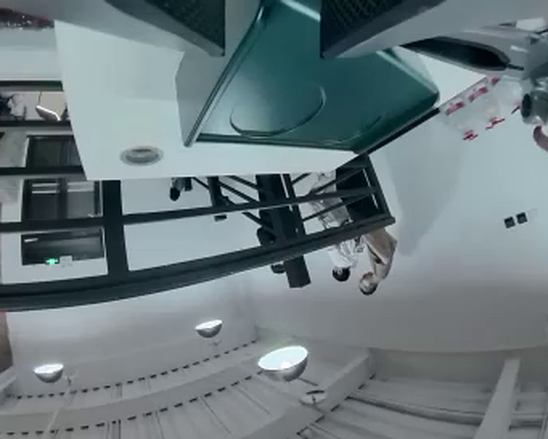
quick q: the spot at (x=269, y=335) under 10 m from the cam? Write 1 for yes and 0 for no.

1

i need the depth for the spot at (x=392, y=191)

2.71 m.

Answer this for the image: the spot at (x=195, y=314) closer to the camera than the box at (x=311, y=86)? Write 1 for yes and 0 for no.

0

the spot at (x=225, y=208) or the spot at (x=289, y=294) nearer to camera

The spot at (x=225, y=208).

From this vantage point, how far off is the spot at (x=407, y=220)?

2.64 m.

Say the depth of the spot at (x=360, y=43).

0.08 m.

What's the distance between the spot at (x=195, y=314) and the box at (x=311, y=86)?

5.49 m.

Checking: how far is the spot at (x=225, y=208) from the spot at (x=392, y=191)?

2.42 m.

